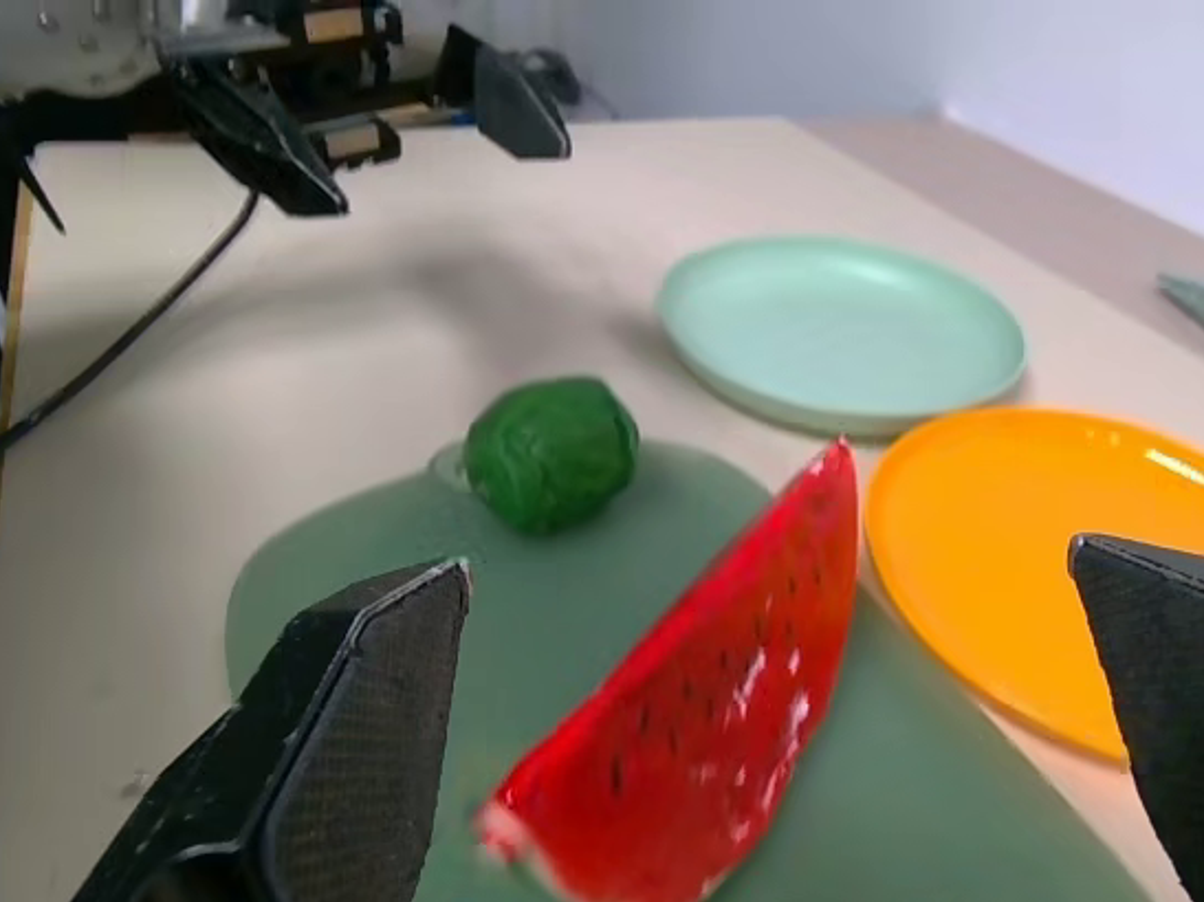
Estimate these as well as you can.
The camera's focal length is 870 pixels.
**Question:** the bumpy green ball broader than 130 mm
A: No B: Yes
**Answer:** A

